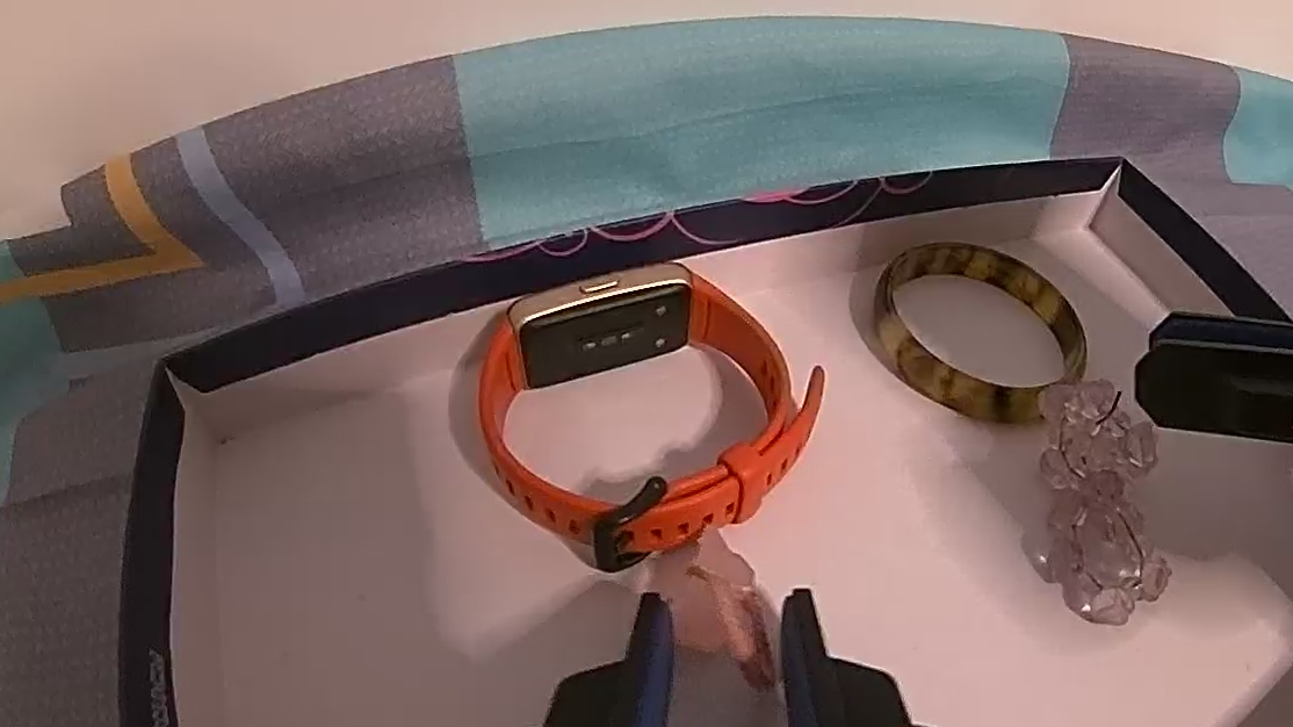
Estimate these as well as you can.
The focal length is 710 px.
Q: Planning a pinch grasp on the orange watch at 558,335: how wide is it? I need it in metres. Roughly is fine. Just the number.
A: 0.07
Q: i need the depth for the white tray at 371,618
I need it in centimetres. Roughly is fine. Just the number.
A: 12
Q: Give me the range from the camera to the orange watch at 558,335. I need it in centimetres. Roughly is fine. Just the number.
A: 15
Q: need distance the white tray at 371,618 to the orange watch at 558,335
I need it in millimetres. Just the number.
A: 73
